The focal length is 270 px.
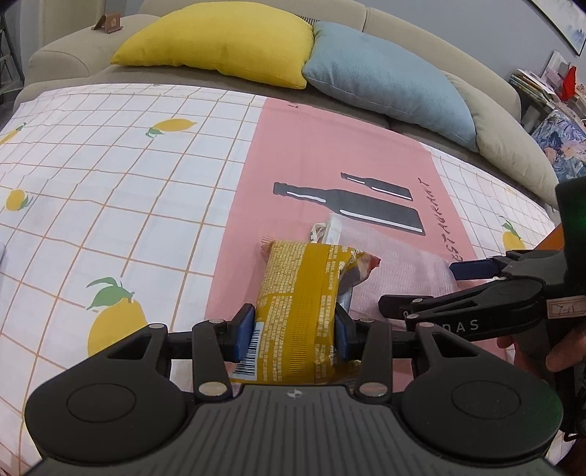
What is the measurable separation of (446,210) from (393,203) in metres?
0.10

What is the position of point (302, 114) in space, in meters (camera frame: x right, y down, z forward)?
(0.012, -0.203, 0.388)

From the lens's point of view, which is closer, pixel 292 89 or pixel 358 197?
pixel 358 197

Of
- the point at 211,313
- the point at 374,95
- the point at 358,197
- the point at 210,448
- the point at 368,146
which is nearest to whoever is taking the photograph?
the point at 210,448

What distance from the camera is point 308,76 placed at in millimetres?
423

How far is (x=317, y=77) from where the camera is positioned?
16.64 inches

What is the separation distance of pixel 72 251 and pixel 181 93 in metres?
0.32

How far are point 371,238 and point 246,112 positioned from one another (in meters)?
0.25

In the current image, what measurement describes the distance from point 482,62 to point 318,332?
1.65 meters

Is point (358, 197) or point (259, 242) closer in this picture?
point (259, 242)

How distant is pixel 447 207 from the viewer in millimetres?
335

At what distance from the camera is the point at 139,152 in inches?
10.08

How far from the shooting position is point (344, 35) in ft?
1.63

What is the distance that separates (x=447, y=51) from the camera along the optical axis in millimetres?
852

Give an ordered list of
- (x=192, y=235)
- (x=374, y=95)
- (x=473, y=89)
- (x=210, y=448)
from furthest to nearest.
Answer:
1. (x=473, y=89)
2. (x=374, y=95)
3. (x=192, y=235)
4. (x=210, y=448)

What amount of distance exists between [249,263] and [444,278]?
193mm

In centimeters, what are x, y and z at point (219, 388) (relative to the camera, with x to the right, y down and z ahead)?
(-1.9, 3.6, 6.0)

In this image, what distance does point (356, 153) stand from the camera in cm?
35.0

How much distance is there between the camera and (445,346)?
0.264ft

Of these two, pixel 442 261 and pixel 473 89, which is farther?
pixel 473 89

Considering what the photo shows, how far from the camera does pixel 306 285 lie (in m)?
0.14

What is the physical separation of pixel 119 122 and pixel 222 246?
0.842 ft

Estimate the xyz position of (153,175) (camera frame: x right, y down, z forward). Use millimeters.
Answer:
(-140, -69, 239)
